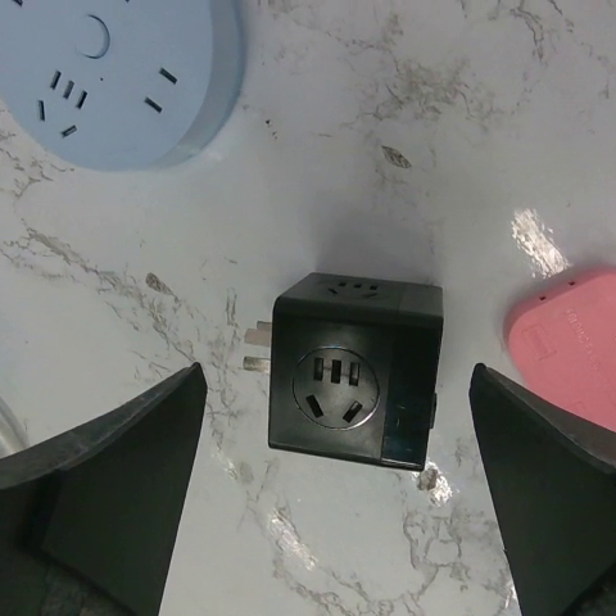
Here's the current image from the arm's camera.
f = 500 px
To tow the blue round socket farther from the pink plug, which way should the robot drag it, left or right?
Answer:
left
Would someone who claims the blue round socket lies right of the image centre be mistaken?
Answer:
yes
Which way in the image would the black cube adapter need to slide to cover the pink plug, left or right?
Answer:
right
